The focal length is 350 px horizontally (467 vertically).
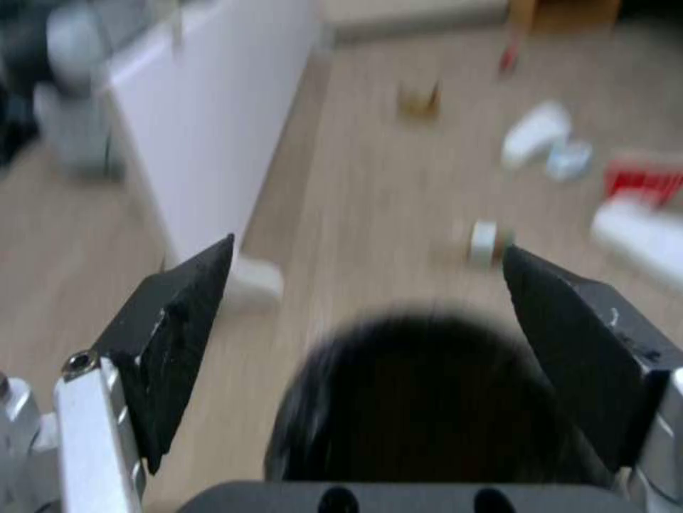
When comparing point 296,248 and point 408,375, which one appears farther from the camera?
point 296,248

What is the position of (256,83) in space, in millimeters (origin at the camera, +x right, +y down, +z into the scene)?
(-258, -400, 1074)

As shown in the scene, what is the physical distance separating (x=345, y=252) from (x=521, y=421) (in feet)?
1.967

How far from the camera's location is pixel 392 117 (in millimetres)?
1341

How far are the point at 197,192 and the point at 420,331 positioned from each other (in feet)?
1.749

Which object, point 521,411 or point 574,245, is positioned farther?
point 574,245

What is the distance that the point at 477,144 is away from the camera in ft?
3.766

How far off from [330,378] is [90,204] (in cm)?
125.0

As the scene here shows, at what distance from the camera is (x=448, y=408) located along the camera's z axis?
1.144 feet

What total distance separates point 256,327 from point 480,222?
0.588 m

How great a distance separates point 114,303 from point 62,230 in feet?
1.470

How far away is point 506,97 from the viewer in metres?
1.335

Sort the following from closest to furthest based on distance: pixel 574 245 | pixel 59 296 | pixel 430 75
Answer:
pixel 574 245
pixel 59 296
pixel 430 75

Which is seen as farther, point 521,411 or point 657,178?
point 657,178

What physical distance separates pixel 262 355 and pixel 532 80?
135.2 centimetres

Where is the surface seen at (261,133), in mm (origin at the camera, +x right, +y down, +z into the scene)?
(-249, -290, 1101)

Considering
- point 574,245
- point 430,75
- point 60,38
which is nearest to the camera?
point 574,245

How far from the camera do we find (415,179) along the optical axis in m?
1.057

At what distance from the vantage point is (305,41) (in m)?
1.833

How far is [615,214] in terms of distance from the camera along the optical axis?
79.4 centimetres

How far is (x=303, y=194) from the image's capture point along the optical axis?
1.074 m

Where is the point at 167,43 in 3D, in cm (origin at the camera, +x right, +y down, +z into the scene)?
(-30.4, -28.0, 61.1)

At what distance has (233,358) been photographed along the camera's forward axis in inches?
28.18
